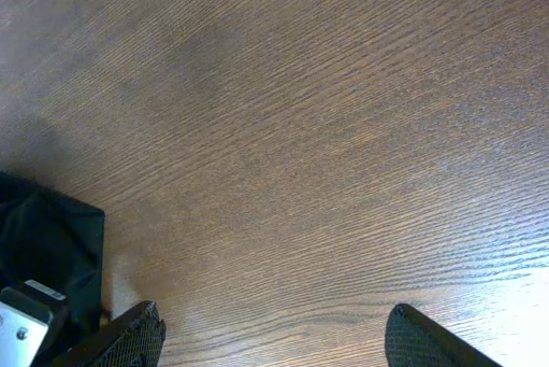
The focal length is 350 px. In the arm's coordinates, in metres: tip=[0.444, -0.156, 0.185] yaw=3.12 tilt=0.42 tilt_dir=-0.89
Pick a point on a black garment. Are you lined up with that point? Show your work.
Black garment: pixel (16, 233)
Spot straight below the gripper: (341, 210)
Error right in the picture ≈ -0.304 m
Error up in the picture ≈ -0.032 m
Picture right, in the arm's axes = (cos(yaw), sin(yaw)) = (cos(3.12), sin(3.12)) = (-1.000, 0.022)
Picture up, in the arm's axes = (-sin(yaw), cos(yaw)) = (-0.022, -1.000)
Move = error right × picture right + error up × picture up = -0.304 × (-1.000, 0.022) + (-0.032) × (-0.022, -1.000) = (0.305, 0.025) m
Goal = tip + move = (0.444, -0.156) + (0.305, 0.025) = (0.749, -0.131) m
Length of the move = √(0.305² + 0.025²) = 0.306 m
Lined up (within 0.02 m)? 0.306 ≥ 0.02, so no
